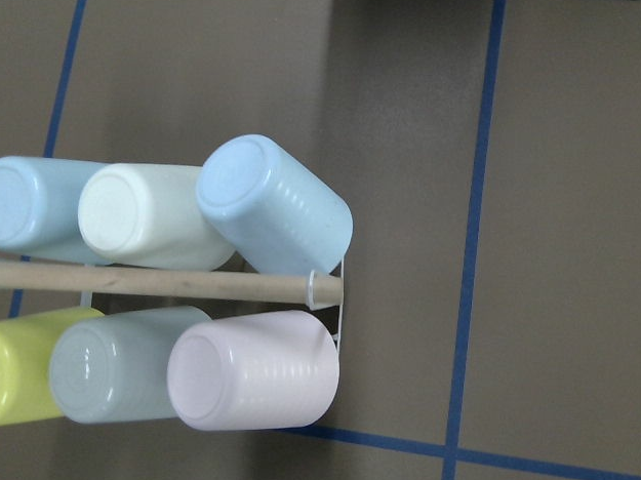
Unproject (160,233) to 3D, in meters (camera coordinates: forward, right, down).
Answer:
(0.274, -0.093, -0.004)

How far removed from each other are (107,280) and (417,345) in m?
0.250

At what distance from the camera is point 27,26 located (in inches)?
18.70

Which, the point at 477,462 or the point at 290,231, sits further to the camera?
the point at 477,462

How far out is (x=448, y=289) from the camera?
1.300 ft

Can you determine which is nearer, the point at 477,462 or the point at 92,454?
the point at 477,462

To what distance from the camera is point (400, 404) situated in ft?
1.276

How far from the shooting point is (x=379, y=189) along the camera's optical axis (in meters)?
0.413

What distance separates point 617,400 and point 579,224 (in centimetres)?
14.1

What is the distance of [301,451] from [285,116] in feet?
0.955

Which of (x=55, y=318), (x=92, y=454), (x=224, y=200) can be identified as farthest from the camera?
(x=92, y=454)

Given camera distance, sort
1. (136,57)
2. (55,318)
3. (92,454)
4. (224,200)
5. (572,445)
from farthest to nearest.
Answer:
(136,57) → (92,454) → (572,445) → (55,318) → (224,200)

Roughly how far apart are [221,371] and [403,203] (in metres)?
0.227

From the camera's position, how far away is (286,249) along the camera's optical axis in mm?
282

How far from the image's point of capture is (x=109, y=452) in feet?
1.348

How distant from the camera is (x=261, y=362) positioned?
0.256 meters

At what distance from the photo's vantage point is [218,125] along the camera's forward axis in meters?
0.438

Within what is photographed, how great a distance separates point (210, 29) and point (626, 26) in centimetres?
37.2

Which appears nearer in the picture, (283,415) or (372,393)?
(283,415)

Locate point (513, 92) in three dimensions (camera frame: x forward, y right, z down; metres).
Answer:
(0.411, 0.167, -0.128)

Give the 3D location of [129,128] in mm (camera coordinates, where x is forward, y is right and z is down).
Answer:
(448, -180, -105)

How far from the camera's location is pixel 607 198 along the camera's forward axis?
39.1 cm

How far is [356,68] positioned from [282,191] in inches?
8.49
